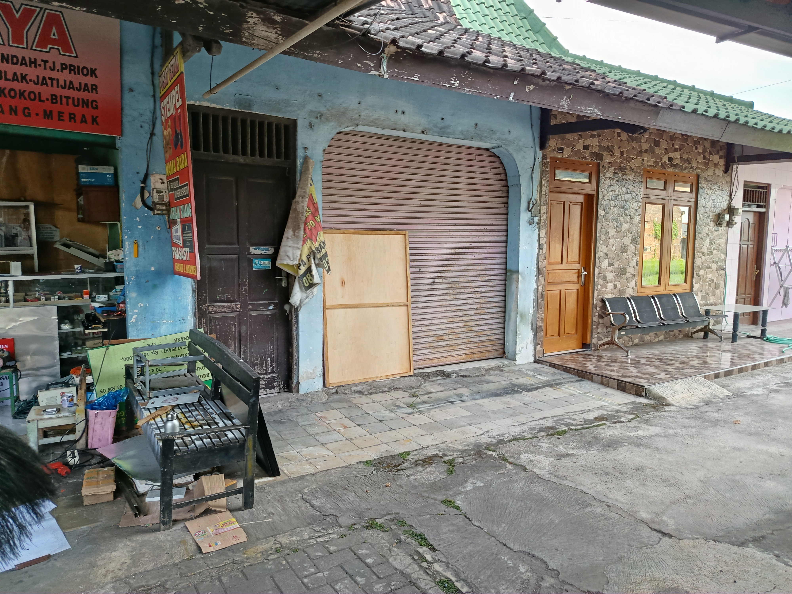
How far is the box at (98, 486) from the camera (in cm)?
323.5
